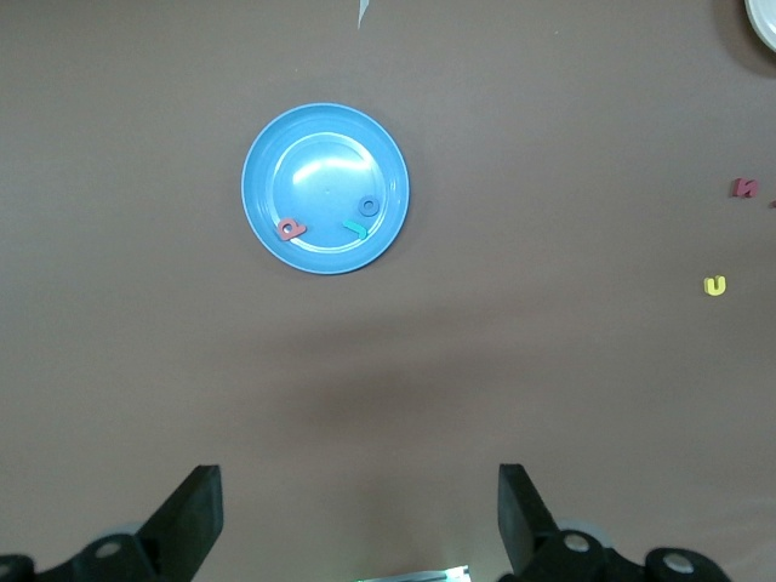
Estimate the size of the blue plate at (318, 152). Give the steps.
Physical span ≈ 19.9 cm
Opposite edges: (325, 103), (325, 274)
Span in pixels = 274 - 103 = 171 px
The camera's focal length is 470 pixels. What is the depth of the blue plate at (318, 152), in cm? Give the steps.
Distance from the camera = focal length × physical span / span in pixels = 470 × 19.9 / 171 = 54.7 cm
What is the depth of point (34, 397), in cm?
60.9
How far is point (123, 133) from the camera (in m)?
0.557
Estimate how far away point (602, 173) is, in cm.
58.2
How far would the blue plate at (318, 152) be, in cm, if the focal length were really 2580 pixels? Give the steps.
Distance from the camera = focal length × physical span / span in pixels = 2580 × 19.9 / 171 = 300.2 cm
